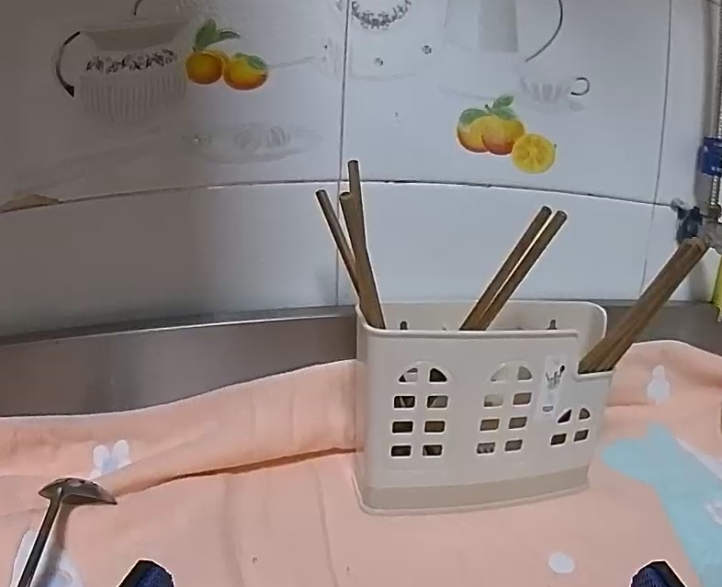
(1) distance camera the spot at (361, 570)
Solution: 32.8 centimetres.
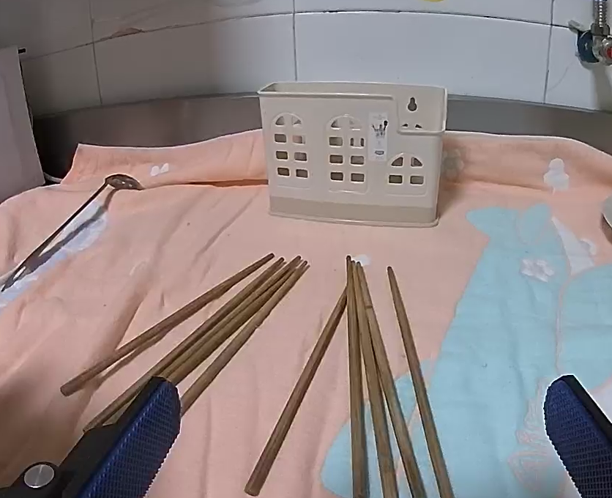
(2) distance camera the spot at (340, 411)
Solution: 27.4 centimetres.
